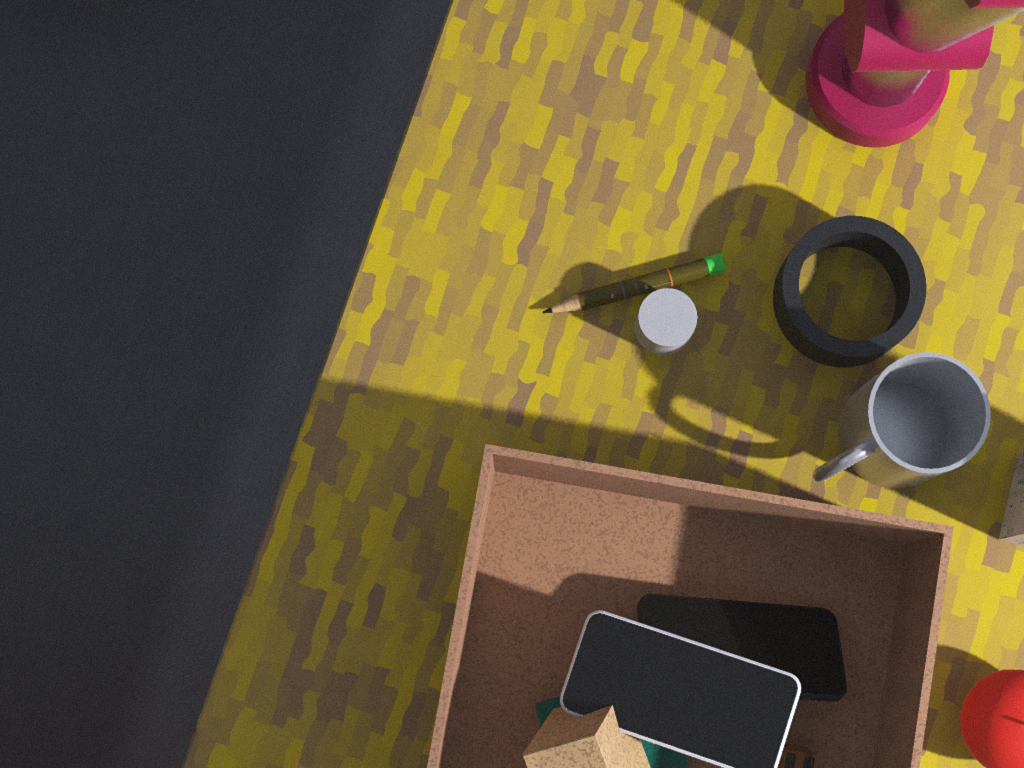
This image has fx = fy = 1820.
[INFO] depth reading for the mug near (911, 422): 4 ft.
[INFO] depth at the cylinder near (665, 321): 4 ft.
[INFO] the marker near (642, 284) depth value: 4 ft.
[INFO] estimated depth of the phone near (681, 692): 4 ft.
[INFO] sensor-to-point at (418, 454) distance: 4 ft.
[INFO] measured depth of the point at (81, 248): 7 ft.
